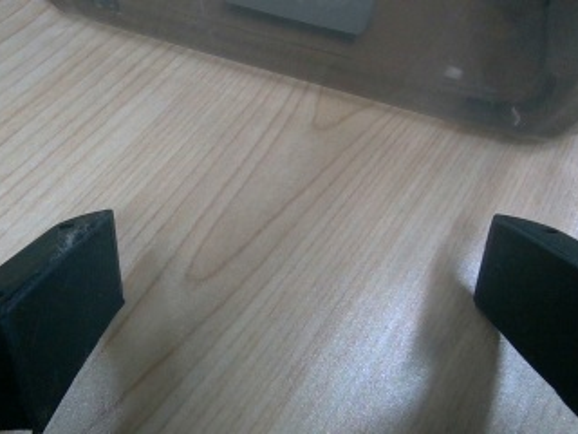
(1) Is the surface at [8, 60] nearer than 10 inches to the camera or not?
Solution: Yes.
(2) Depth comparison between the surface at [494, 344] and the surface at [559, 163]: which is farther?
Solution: The surface at [559, 163].
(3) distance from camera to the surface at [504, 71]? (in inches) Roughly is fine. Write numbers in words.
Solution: Five inches.
